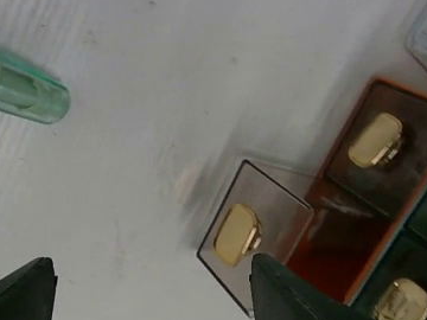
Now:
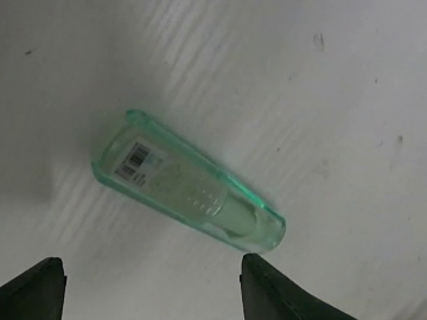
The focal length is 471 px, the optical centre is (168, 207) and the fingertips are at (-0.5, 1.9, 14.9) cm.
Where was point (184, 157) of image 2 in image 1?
out of view
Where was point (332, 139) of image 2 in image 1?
[89, 9]
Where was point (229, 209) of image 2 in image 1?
[7, 83]
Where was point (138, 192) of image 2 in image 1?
out of view
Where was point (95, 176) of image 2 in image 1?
out of view
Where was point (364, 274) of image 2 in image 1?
[161, 131]
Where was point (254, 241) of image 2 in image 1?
[43, 110]
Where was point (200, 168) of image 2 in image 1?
out of view
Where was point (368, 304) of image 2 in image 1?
[174, 159]
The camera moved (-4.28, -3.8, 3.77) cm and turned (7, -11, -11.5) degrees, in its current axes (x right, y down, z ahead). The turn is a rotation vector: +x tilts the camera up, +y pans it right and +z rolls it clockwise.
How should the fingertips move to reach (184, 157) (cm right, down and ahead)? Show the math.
Same point in image 1: out of view, so can't triangulate
Depth by eye ≈ 16.4 cm
Right of the camera = (x − centre x) × depth / focal length = (184 − 168) × 16.4 / 471 = 0.6 cm
Down from the camera = (y − centre y) × depth / focal length = (157 − 207) × 16.4 / 471 = -1.7 cm
From the fingertips = (right, down, depth) − fingertips = (0.6, -1.7, 16.4) − (-0.5, 1.9, 14.9) = (1.1, -3.6, 1.5) cm
If I closed now, would that point be between the fingertips? no
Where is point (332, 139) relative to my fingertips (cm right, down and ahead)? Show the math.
Same point in image 1: (89, 9)
Lens distortion: small
Without the rotation = (89, 9) rotated by (-7, 11, 11.5) degrees = (214, 72)
Disparity in x = 214 − 332 = -118 px
Pixels from centre = 214 − 168 = 46 px
Depth = (focal length × move right − pixels from centre × move ahead) / disparity = (471 × (-4.28) − 46 × 3.77) / (-118) = (-2015.88 − 173.42) / (-118) = -2189.3 / (-118) = 18.6 cm
Right of the camera = (x − centre x) × depth / focal length = (332 − 168) × 18.6 / 471 = 6.5 cm
Down from the camera = (y − centre y) × depth / focal length = (139 − 207) × 18.6 / 471 = -2.7 cm
From the fingertips = (right, down, depth) − fingertips = (6.5, -2.7, 18.6) − (-0.5, 1.9, 14.9) = (7.0, -4.6, 3.7) cm
If I closed now, would that point be between the fingertips? no
